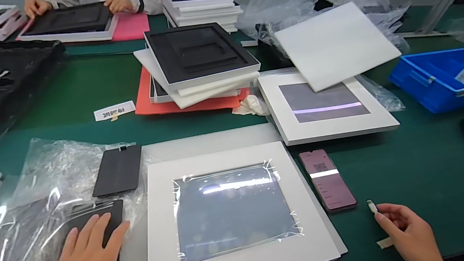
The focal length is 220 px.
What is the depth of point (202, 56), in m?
0.615
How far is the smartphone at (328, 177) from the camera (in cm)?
48.1
